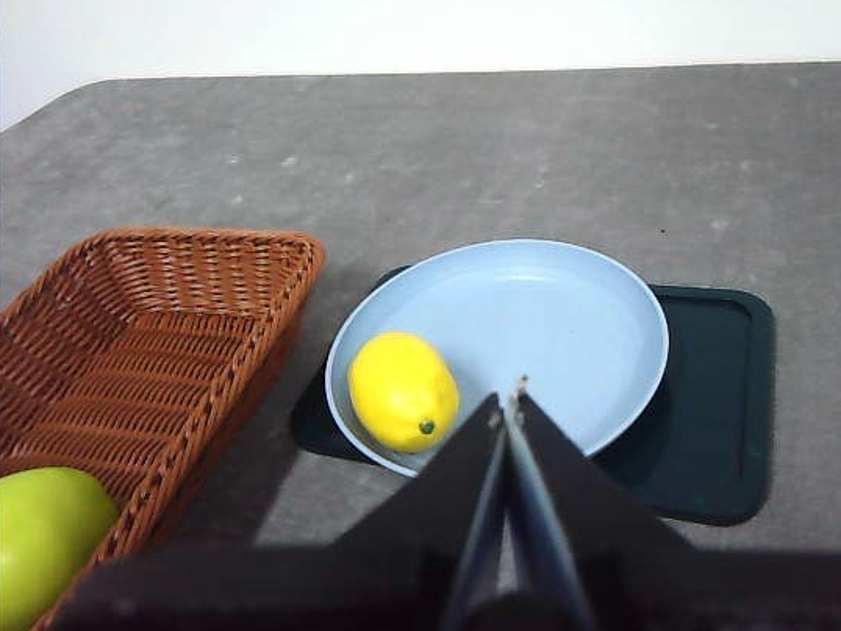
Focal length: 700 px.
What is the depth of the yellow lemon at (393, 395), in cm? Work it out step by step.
Actual size ≈ 5.1 cm
Edge pixels: (357, 414), (448, 369)
Size in pixels = sqrt((448 - 357)^2 + (414 - 369)^2) = 102 px
Distance from the camera = focal length * actual size / size in pixels = 700 * 5.1 / 102 = 35.0 cm
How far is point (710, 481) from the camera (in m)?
0.347
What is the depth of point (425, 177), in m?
0.624
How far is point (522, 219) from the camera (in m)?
0.553
